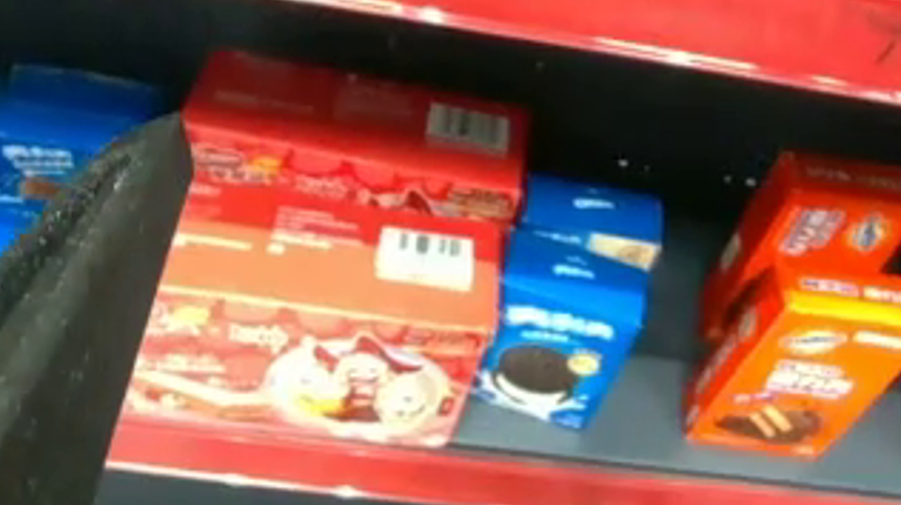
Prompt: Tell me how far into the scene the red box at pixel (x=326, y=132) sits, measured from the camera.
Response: Roughly 63.9 centimetres from the viewpoint.

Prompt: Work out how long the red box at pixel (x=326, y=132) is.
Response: It's about 23.3 centimetres long.

